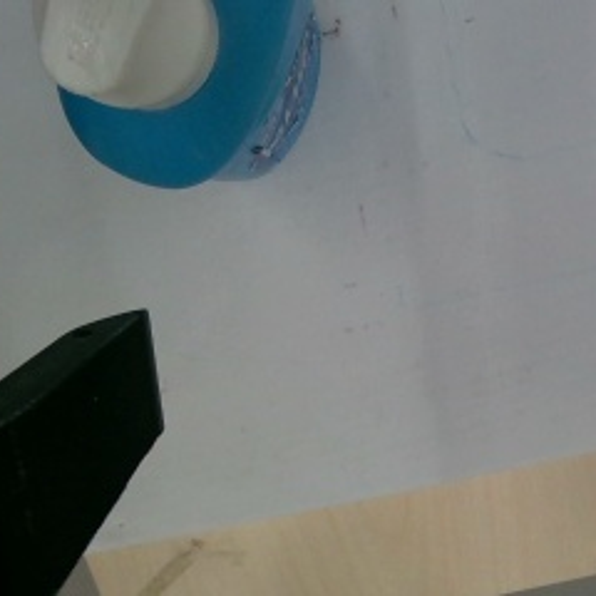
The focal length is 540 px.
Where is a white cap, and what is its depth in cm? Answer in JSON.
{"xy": [127, 48], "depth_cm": 9.6}
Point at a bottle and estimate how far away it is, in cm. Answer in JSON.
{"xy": [185, 75], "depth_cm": 10.8}
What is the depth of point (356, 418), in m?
0.34
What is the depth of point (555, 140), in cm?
29.9
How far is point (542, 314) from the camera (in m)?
0.33
